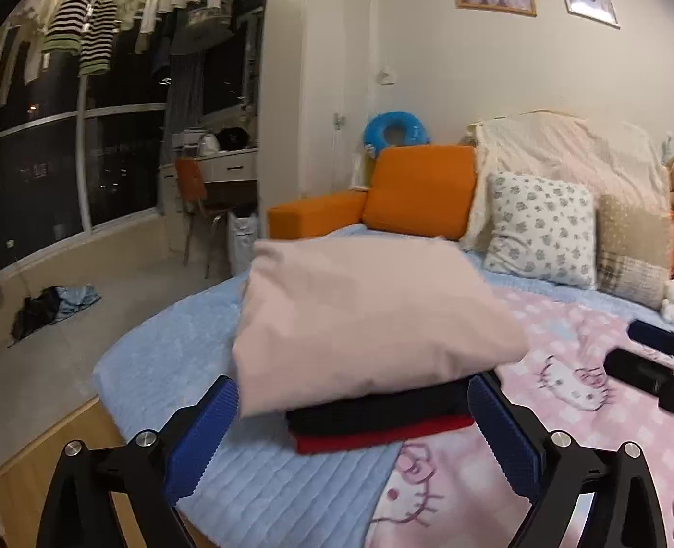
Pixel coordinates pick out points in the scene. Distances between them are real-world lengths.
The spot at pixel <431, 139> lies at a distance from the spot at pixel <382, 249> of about 1265 mm.
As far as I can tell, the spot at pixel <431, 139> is 1331 mm from the camera.
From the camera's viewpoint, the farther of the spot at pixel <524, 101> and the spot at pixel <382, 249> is the spot at pixel <524, 101>.
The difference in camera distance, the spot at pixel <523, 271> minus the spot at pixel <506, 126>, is -253 mm.
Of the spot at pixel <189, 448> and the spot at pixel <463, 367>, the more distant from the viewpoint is the spot at pixel <463, 367>.
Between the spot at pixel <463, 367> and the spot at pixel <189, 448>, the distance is 270 mm.
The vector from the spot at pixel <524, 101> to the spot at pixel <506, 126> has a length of 207 mm.
